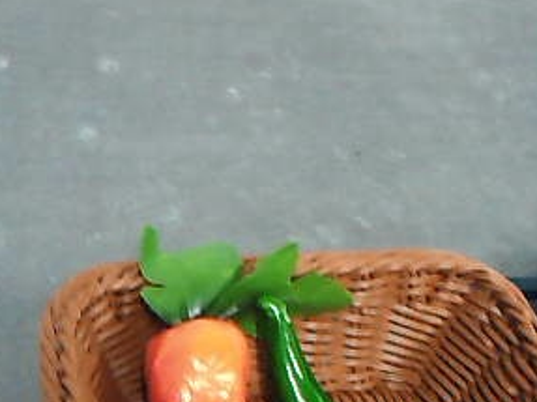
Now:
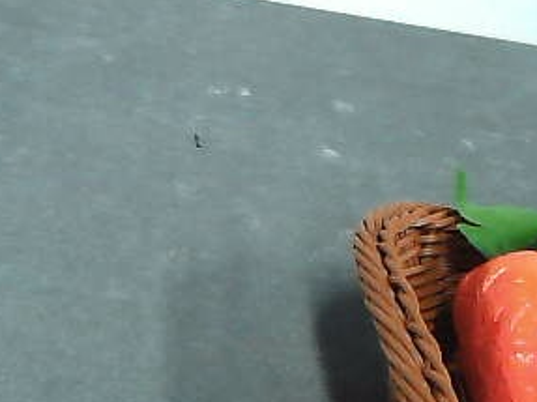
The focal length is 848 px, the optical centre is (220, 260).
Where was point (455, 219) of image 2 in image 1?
[141, 281]
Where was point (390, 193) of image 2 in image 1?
[144, 176]
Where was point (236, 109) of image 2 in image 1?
out of view
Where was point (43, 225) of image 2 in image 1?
out of view
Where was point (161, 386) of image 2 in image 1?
out of view
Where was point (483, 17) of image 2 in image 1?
out of view
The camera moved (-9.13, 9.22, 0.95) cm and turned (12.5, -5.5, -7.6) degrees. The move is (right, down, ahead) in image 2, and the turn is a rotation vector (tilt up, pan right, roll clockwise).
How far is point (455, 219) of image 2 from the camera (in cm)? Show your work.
In image 1: (141, 281)
Lens distortion: small
Without the rotation = (141, 281) rotated by (-12.5, 5.5, 7.6) degrees = (207, 464)
Disparity in x = 207 - 455 = -248 px
Pixels from centre = 207 - 220 = -13 px
Depth = (focal length * move right - pixels from centre * move ahead) / disparity = (848 * (-9.13) - (-13) * 0.95) / (-248) = (-7742.24 - (-12.35)) / (-248) = -7729.89 / (-248) = 31.2 cm
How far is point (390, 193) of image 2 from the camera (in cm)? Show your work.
In image 1: (144, 176)
Lens distortion: small
Without the rotation = (144, 176) rotated by (-12.5, 5.5, 7.6) degrees = (225, 357)
Disparity in x = 225 - 390 = -165 px
Pixels from centre = 225 - 220 = 5 px
Depth = (focal length * move right - pixels from centre * move ahead) / disparity = (848 * (-9.13) - 5 * 0.95) / (-165) = (-7742.24 - 4.75) / (-165) = -7746.99 / (-165) = 47.0 cm
